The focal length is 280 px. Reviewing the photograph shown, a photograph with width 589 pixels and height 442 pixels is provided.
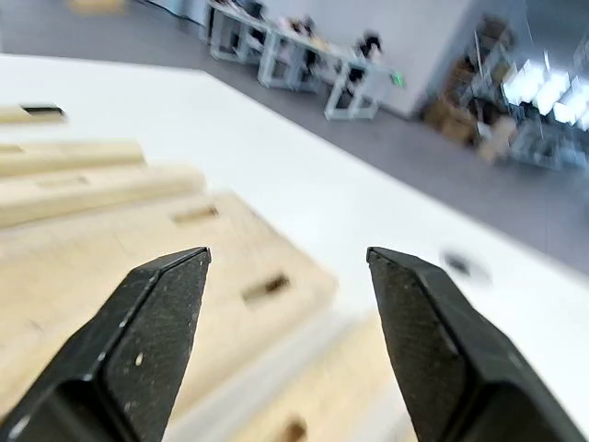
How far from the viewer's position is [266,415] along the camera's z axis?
0.429ft

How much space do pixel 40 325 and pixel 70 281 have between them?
0.088 feet

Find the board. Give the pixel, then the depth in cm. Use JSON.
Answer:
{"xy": [111, 258], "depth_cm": 16.5}

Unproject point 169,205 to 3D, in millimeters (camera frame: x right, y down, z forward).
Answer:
(-94, -26, 218)

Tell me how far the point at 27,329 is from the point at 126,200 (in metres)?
0.13

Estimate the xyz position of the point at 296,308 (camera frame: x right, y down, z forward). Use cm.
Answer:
(0.4, 4.3, 17.3)

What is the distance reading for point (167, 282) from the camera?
0.243 feet

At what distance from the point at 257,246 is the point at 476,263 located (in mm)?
261

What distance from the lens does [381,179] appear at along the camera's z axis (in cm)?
44.4

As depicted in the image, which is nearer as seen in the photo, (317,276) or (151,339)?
(151,339)

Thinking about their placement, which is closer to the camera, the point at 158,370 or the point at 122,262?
the point at 158,370

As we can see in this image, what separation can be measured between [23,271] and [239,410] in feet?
0.44

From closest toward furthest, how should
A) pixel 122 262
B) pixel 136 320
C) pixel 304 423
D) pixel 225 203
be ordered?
pixel 136 320
pixel 304 423
pixel 122 262
pixel 225 203

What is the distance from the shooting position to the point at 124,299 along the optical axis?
0.207 ft

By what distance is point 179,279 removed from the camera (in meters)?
0.08

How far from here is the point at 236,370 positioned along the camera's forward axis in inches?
5.61

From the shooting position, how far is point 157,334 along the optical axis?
0.223ft

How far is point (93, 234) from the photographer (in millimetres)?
175
